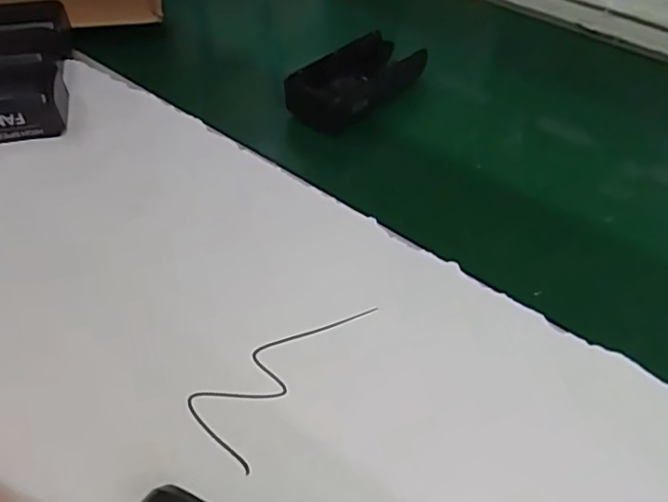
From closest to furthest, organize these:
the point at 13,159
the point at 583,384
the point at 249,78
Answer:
the point at 583,384
the point at 13,159
the point at 249,78

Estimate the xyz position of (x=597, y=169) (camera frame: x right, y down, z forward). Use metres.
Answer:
(0.163, -0.050, 0.360)

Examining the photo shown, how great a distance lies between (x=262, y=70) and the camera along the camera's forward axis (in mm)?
1006

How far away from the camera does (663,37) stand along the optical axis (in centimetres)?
47.3

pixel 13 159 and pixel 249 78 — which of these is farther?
pixel 249 78

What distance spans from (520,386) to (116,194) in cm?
25.2

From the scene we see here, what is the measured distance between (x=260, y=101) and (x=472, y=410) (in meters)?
0.920

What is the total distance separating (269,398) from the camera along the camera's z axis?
23.5 centimetres

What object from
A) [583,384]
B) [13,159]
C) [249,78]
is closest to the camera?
[583,384]

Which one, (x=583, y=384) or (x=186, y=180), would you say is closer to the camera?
(x=583, y=384)

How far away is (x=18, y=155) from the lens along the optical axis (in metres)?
0.340

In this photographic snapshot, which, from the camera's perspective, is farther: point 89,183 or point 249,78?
point 249,78

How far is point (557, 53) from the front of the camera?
456mm

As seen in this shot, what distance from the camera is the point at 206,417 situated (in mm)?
230

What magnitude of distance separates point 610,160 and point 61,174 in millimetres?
336

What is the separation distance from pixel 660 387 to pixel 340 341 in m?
0.128

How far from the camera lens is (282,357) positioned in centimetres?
24.8

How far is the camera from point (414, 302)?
26.1cm

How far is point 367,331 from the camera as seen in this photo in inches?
10.05

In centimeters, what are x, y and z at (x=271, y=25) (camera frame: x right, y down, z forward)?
(-9.8, -35.2, 91.0)

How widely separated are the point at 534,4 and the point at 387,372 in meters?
0.404

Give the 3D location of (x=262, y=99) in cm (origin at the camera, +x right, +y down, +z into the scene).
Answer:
(-13.1, -27.7, 106.7)

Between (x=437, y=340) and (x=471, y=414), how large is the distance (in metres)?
0.034
